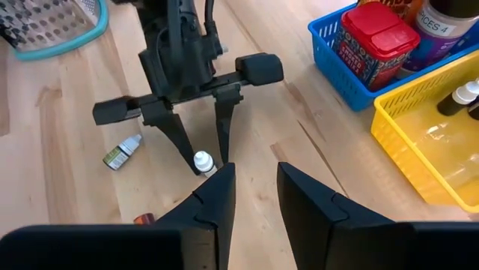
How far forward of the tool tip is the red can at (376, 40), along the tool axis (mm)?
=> Approx. 138 mm.
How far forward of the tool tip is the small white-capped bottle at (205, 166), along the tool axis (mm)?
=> Approx. 125 mm.
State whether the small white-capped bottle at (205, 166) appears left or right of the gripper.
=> Left.
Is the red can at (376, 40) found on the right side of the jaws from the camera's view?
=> Yes.
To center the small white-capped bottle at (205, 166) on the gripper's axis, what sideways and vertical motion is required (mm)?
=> Left 44 mm, down 62 mm.
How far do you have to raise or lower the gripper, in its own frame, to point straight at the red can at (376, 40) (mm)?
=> Up 58 mm.
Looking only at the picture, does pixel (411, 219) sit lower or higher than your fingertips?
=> Lower.
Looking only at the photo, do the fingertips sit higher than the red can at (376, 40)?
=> No.
